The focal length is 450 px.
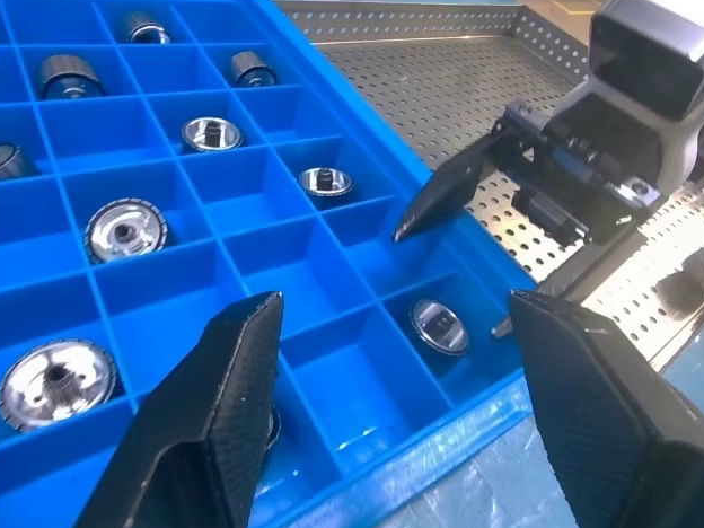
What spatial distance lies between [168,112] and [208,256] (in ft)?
0.362

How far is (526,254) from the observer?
340 millimetres

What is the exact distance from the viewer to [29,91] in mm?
226

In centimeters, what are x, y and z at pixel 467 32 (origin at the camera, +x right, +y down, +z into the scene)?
(15.1, -30.4, 57.5)

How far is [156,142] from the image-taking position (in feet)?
0.786

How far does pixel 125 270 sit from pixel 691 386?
13.41 inches

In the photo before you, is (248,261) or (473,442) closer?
(473,442)

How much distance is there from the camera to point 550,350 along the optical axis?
8.3 cm

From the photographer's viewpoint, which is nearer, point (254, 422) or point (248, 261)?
point (254, 422)

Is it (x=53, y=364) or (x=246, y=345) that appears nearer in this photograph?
(x=246, y=345)

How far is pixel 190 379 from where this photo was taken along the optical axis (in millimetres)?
67

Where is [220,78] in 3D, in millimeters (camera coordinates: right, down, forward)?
(-82, -116, 273)

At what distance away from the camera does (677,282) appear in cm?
37.6

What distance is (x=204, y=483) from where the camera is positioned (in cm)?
6.1

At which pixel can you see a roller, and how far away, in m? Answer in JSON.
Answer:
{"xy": [55, 383], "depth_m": 0.152}

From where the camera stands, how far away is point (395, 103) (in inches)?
16.26

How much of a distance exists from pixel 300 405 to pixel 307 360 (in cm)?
4.6

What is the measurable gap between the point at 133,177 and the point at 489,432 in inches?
7.53
